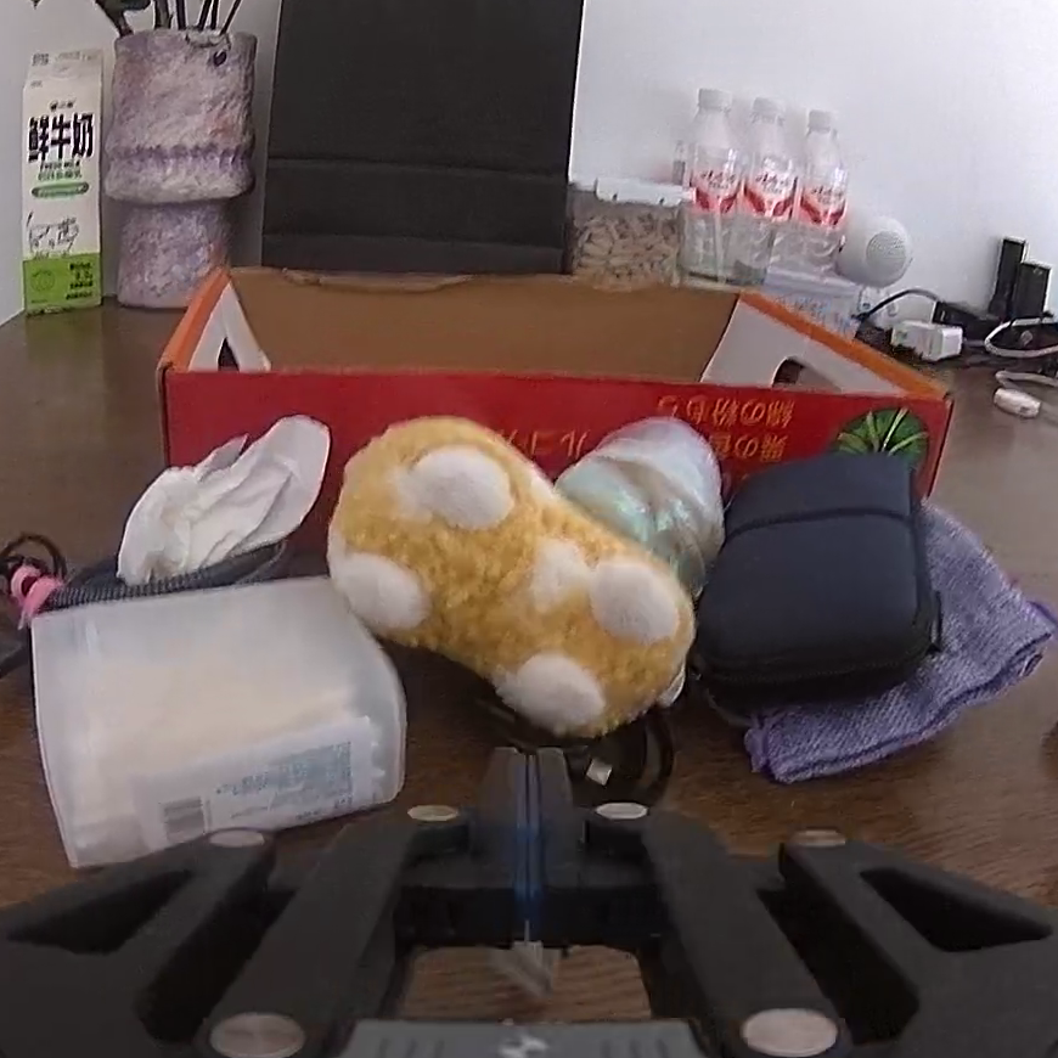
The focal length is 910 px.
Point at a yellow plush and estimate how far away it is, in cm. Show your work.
Location: (511, 586)
Endpoints: (346, 466), (659, 704)
Apparent size = √((659 − 346)² + (704 − 466)²) = 393 px
Physical size ≈ 10.2 cm
Depth = focal length × physical size ÷ apparent size = 910 × 10.2 ÷ 393 = 23.6 cm
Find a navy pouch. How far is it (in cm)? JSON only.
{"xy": [821, 562], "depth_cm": 26.4}
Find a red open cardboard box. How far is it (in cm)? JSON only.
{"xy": [535, 416], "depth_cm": 32.7}
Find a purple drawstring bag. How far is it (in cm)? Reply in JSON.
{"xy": [900, 696], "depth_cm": 24.3}
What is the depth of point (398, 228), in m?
0.719
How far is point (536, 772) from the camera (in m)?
0.121
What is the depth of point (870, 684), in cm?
23.8
